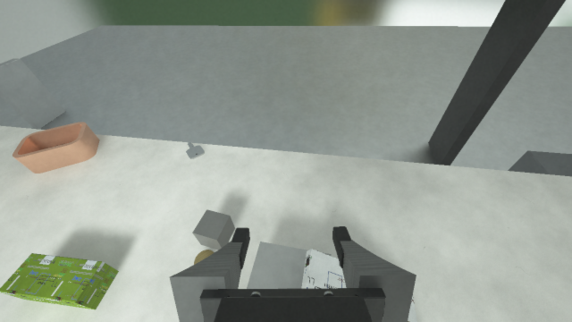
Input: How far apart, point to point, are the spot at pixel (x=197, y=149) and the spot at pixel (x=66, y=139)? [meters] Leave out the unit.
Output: 0.264
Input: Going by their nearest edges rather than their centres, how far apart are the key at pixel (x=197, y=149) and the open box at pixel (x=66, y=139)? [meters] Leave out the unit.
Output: 0.171
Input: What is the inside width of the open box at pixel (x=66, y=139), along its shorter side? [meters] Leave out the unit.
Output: 0.059
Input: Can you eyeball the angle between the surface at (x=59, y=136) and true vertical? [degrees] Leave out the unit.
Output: 0
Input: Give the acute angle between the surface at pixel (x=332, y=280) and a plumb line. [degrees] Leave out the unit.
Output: 64
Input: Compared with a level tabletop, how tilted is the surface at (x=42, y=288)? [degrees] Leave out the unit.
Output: 0
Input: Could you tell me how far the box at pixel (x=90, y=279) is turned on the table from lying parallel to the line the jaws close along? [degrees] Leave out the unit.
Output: 7
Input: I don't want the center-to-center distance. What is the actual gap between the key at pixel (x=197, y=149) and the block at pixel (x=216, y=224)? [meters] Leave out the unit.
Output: 0.142
